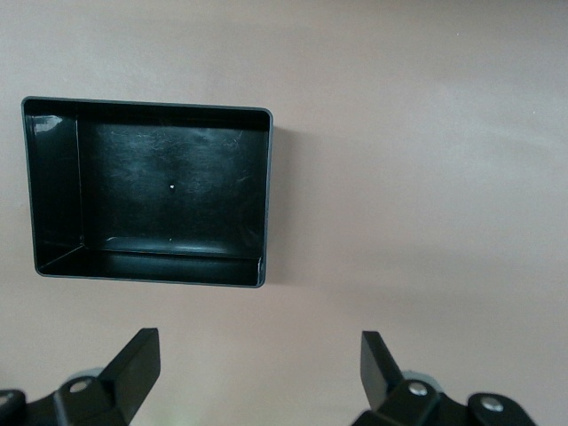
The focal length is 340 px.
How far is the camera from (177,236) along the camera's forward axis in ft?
1.87

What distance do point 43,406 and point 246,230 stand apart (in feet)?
1.52

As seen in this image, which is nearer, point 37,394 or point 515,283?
point 515,283

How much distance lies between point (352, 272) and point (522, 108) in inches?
14.61

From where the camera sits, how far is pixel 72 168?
1.770ft

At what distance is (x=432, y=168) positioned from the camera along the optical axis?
549mm

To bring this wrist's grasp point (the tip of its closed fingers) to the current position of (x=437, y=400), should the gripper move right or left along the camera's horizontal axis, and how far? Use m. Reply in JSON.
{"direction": "right", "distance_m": 0.055}

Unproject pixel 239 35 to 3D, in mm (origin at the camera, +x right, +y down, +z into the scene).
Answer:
(-71, -270, 515)

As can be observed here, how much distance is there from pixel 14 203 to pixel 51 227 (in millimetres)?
124

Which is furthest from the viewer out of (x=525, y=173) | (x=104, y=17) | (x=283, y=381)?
(x=283, y=381)

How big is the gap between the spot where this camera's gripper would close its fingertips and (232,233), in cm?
41.3

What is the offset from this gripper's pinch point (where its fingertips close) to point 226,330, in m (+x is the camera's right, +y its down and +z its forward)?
(-0.093, 0.143, 0.434)

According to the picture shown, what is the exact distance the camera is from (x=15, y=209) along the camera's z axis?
566 mm

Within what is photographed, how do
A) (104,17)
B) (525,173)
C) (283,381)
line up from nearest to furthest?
1. (104,17)
2. (525,173)
3. (283,381)

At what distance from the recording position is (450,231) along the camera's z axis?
56.6 cm

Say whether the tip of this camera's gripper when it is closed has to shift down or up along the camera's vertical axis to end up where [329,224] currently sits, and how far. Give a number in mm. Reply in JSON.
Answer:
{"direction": "up", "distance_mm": 42}

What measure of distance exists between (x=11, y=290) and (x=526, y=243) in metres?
0.88

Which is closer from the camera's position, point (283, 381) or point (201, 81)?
point (201, 81)

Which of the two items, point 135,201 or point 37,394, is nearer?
point 135,201

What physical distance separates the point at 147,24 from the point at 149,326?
490 millimetres

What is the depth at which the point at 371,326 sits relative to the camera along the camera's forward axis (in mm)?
595

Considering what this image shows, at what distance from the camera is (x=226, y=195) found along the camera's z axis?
0.56 meters

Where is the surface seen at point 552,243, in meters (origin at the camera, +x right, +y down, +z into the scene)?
(0.446, 0.049, 0.570)

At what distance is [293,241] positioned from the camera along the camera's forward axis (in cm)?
57.0

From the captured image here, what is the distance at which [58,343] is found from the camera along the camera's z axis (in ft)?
1.98

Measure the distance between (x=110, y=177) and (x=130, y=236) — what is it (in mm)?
101

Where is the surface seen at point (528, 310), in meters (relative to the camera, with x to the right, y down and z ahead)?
(0.420, 0.166, 0.589)
